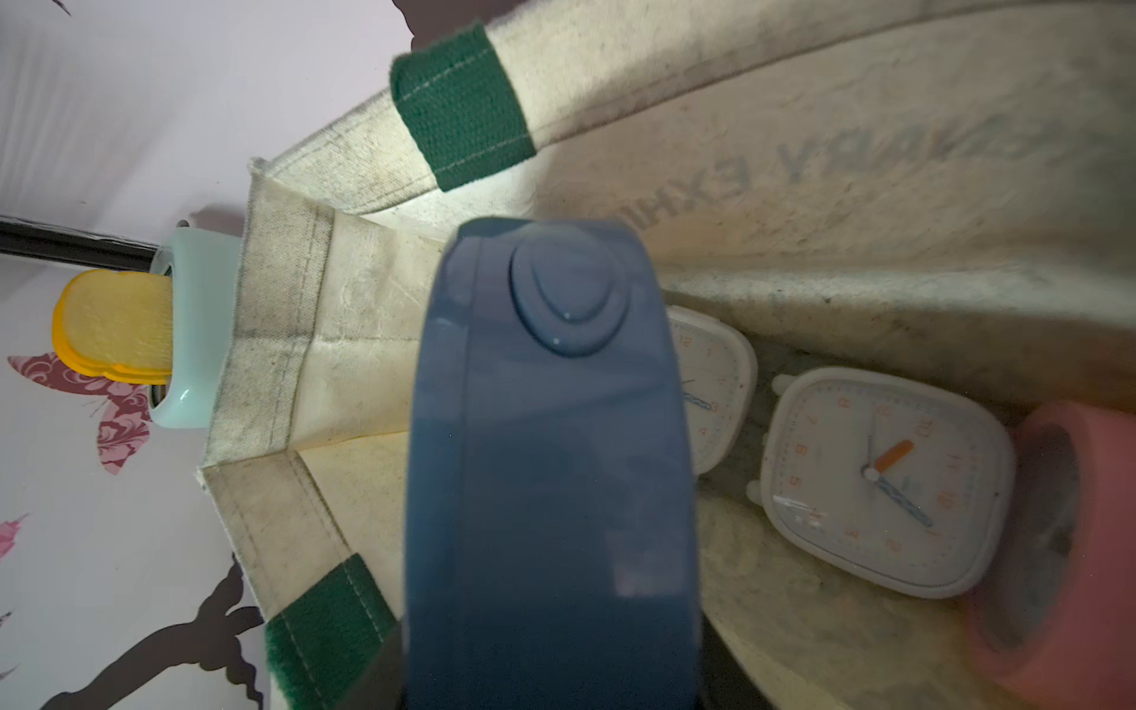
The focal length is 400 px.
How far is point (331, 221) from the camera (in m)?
0.171
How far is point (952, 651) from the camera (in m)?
0.166
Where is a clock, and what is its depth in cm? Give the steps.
Pixel: (885, 484)
Opposite edges: (852, 573), (918, 382)
Size in the image = sqrt((918 - 852)**2 + (573 - 382)**2) = 202 px
Actual size ~ 9.1 cm
Depth = focal length * actual size / size in the image = 400 * 9.1 / 202 = 18.0 cm
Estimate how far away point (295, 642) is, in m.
0.137
